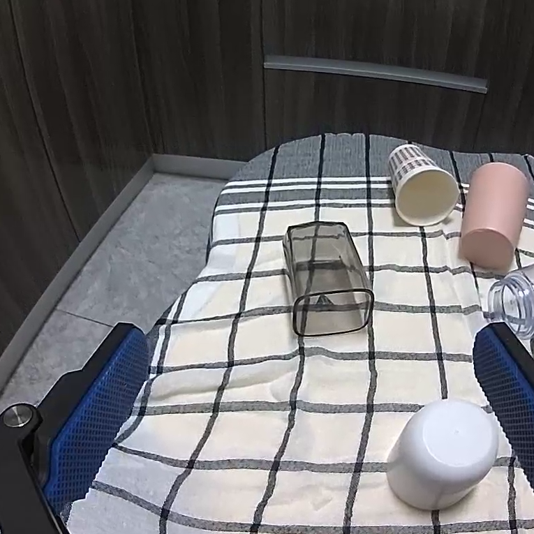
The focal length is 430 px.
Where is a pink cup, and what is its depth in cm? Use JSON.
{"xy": [492, 216], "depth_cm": 40.8}
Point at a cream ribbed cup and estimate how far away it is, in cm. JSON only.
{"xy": [421, 184], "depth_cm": 45.6}
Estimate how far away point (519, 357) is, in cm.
9.1
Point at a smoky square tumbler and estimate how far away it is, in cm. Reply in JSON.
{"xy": [327, 278], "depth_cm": 38.0}
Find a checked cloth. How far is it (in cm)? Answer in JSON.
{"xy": [246, 525], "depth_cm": 22.6}
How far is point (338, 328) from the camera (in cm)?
36.6
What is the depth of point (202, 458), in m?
0.27
